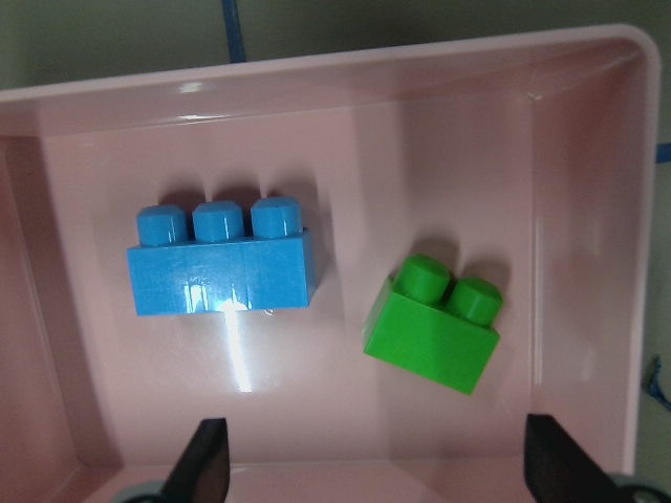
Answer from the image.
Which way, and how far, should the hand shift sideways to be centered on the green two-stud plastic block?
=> 0.035 metres to the right
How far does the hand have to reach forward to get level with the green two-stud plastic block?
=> Roughly 0.094 metres
